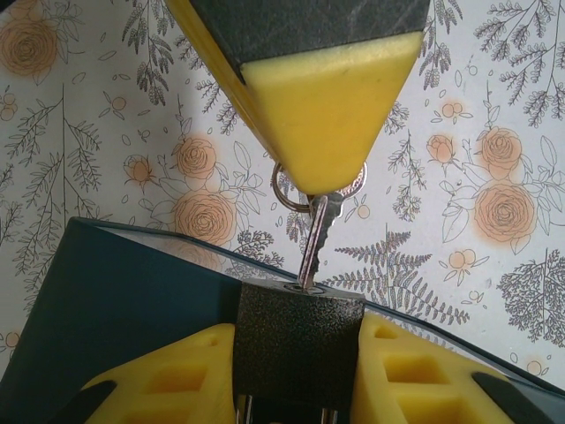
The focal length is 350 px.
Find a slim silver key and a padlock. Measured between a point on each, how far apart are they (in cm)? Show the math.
Slim silver key: pixel (315, 243), depth ≈ 9.2 cm
Padlock: pixel (298, 353), depth ≈ 8.3 cm
Difference across the image ≈ 2.6 cm
Depth difference = 9.2 − 8.3 = 0.9 cm
Total distance = √(difference across the image² + depth difference²) = √(2.6² + 0.9²) = 2.8 cm
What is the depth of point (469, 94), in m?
0.225
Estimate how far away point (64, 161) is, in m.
0.229
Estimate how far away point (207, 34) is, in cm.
6.2
